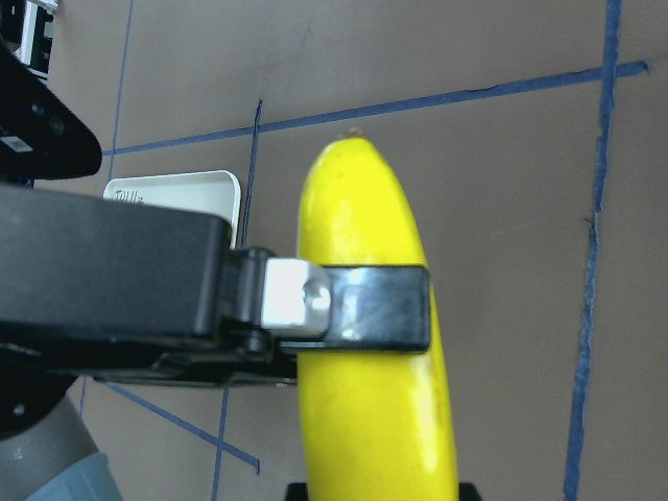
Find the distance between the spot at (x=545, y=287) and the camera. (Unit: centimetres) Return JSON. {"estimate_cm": 36.8}
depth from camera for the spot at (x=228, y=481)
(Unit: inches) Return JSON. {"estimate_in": 23.0}
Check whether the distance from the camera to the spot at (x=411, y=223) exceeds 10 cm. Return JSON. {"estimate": true}
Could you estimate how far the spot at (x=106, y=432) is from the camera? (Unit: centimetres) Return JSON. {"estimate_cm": 78.8}
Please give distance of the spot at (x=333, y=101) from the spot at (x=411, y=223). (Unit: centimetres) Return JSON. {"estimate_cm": 41.7}
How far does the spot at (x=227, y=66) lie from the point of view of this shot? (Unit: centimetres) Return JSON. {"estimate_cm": 66.7}
